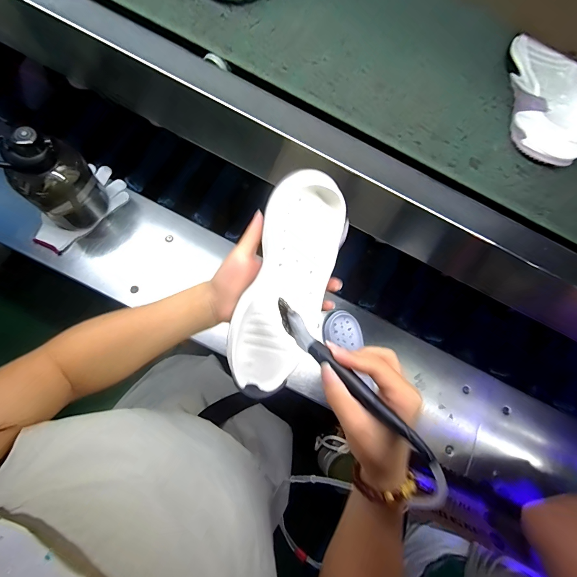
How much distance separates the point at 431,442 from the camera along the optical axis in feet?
2.151

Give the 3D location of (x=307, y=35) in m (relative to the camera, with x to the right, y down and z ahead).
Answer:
(0.022, -0.287, 0.355)

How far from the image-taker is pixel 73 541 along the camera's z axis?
0.522 ft

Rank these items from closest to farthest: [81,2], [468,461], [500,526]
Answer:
[81,2], [468,461], [500,526]

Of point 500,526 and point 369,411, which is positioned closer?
point 369,411

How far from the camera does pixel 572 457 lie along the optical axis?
65.0 centimetres

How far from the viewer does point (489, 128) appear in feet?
1.203

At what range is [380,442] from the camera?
23.5 centimetres

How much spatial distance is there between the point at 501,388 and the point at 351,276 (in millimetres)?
425

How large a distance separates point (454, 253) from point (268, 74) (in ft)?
1.800

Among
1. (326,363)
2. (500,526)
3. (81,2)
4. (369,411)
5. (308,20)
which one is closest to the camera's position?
(369,411)

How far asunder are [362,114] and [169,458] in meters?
0.384

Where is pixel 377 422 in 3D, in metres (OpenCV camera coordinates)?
(0.067, 0.101, 0.236)

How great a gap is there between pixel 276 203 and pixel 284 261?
0.058m

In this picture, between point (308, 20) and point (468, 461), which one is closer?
point (308, 20)

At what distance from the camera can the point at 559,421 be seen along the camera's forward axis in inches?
27.85

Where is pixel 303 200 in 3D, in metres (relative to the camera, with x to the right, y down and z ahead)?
(0.015, -0.088, 0.312)

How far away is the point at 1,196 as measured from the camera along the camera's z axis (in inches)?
22.73

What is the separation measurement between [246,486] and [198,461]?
0.206 feet

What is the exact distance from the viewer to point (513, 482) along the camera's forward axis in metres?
0.626

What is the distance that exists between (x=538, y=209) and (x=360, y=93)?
0.237 m

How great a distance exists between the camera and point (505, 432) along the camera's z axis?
68.9cm

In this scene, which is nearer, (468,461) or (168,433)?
(168,433)
